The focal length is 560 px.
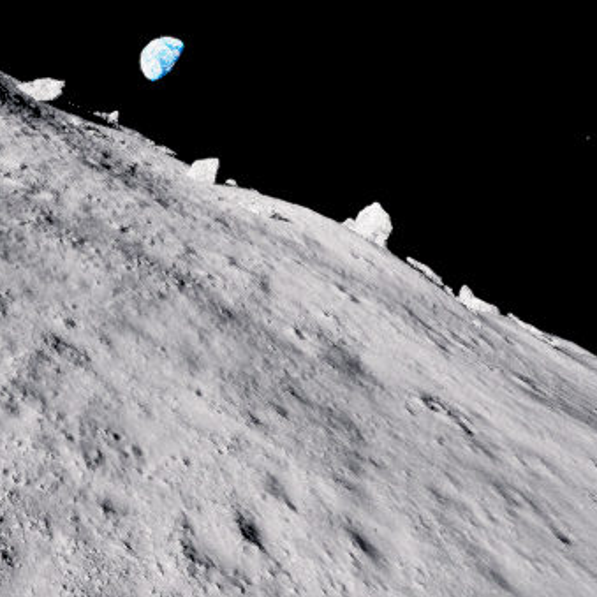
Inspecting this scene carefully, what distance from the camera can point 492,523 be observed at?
11.9m

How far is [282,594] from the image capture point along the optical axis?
8.05 metres

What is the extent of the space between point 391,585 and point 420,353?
1432 cm

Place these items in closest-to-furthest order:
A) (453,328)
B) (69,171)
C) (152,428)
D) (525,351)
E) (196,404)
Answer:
(152,428), (196,404), (69,171), (453,328), (525,351)

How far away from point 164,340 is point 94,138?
120ft

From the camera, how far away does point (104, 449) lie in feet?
30.9

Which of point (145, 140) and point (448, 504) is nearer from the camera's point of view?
point (448, 504)

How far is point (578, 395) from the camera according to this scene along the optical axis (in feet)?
95.0

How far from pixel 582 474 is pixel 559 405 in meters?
8.13

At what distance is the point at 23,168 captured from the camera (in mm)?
24778

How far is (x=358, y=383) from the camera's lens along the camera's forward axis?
1653cm

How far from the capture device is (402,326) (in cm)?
2619

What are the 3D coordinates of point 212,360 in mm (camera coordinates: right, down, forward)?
(-2010, 1368, 14139)

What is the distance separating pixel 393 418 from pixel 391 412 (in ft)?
1.00

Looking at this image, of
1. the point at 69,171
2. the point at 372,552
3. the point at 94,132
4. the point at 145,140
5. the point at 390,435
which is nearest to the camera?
the point at 372,552

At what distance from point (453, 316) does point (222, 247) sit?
51.4 feet

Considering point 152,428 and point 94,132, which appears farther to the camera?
point 94,132

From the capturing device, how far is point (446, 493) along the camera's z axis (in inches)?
485

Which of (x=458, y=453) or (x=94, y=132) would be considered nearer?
(x=458, y=453)

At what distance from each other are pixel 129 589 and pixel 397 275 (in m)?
31.6

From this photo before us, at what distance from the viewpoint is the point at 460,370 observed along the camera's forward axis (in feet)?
74.9

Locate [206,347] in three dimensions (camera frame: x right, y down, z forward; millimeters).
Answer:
(-2235, 1124, 14731)

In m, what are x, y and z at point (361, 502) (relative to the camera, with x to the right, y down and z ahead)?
(1.19, 3.54, 10.79)
